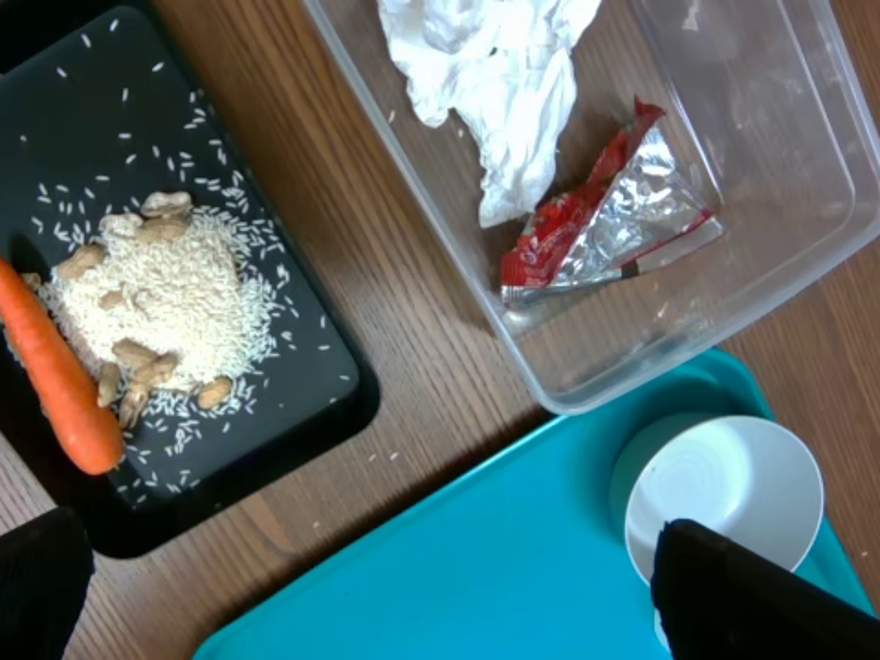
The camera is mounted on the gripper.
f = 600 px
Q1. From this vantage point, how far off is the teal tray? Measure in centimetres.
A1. I'd estimate 38.9 cm.

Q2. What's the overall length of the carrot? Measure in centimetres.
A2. Looks like 12.7 cm.

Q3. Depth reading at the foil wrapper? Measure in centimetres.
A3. Approximately 31.2 cm.

